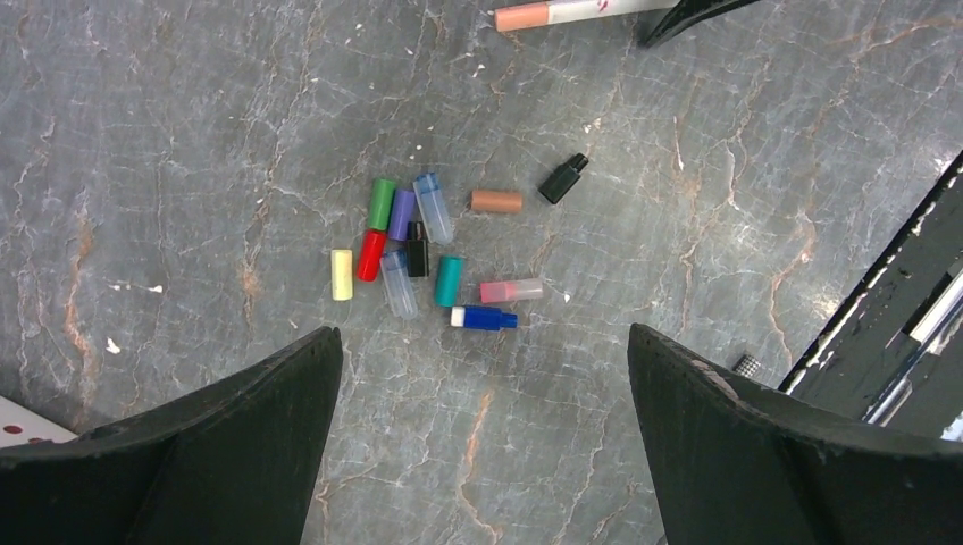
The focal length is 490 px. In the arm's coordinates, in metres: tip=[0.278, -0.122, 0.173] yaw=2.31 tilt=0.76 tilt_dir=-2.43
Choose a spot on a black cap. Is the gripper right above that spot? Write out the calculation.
Black cap: at (563, 178)
Going straight down, the gripper lands at: (478, 271)
Error right in the image ≈ 0.052 m
Error up in the image ≈ 0.057 m
Image right, in the arm's axes = (cos(yaw), sin(yaw)) = (cos(2.31), sin(2.31)) = (-0.674, 0.739)
Image up, in the arm's axes = (-sin(yaw), cos(yaw)) = (-0.739, -0.674)
Move = error right × image right + error up × image up = 0.052 × (-0.674, 0.739) + 0.057 × (-0.739, -0.674) = (-0.077, 0.000) m
Goal = tip + move = (0.278, -0.122) + (-0.077, 0.000) = (0.201, -0.122) m
Distance to move = √((-0.077)² + 0.000²) = 0.077 m
Lined up (within 0.02 m)? 0.077 ≥ 0.02, so no
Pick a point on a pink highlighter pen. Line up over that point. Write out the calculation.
Pink highlighter pen: at (516, 290)
Going straight down, the gripper lands at: (478, 271)
Error right in the image ≈ 0.022 m
Error up in the image ≈ -0.011 m
Image right, in the arm's axes = (cos(yaw), sin(yaw)) = (cos(2.31), sin(2.31)) = (-0.674, 0.739)
Image up, in the arm's axes = (-sin(yaw), cos(yaw)) = (-0.739, -0.674)
Move = error right × image right + error up × image up = 0.022 × (-0.674, 0.739) + (-0.011) × (-0.739, -0.674) = (-0.007, 0.024) m
Goal = tip + move = (0.278, -0.122) + (-0.007, 0.024) = (0.271, -0.098) m
Distance to move = √((-0.007)² + 0.024²) = 0.025 m
Lined up before moving (within 0.02 m)? 0.025 ≥ 0.02, so no
